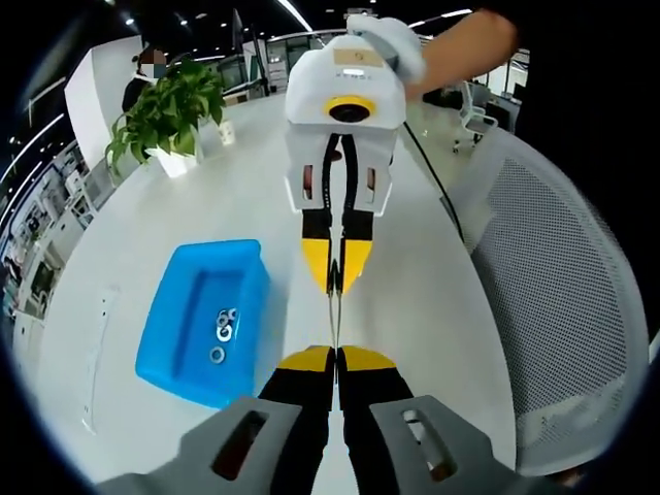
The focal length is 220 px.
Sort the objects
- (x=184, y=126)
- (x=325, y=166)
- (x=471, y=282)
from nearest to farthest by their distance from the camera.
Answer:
(x=325, y=166)
(x=471, y=282)
(x=184, y=126)

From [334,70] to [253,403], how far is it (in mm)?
140

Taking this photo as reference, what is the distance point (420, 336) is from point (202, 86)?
652 mm

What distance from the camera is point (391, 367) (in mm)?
79

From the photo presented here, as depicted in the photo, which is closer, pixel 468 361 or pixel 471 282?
pixel 468 361

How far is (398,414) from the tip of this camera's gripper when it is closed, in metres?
0.070

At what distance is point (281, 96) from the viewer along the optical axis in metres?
1.205

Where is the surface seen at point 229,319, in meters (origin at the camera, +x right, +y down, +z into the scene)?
(-0.112, 0.076, 0.206)

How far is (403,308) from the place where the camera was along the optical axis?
0.210 metres

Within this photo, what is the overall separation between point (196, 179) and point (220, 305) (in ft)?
1.296

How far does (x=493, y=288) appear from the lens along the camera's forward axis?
0.227m

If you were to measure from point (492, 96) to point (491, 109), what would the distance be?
1.106 metres

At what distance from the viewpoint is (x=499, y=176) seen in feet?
0.743

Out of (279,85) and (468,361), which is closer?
(468,361)

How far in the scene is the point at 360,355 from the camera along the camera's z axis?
0.094m

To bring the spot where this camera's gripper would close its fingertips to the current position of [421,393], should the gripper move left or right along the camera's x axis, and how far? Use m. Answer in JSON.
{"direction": "right", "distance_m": 0.074}

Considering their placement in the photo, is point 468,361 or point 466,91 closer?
point 468,361

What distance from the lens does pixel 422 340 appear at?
18.5cm

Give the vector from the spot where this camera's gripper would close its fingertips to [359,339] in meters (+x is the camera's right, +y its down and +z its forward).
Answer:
(0.020, 0.028, 0.077)

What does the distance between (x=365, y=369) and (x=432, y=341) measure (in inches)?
5.44

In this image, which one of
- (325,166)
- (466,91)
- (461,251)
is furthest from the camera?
(466,91)

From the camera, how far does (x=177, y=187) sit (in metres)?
0.445

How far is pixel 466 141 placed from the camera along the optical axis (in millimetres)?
2393

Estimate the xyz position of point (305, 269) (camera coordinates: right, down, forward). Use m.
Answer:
(-0.033, 0.025, 0.252)

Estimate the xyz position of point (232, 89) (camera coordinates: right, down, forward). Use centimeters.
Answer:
(-83.6, -130.8, 129.2)

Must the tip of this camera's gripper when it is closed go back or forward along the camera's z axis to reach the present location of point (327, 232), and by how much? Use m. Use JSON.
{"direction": "forward", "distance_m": 0.044}

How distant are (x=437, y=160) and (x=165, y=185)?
7.619 ft
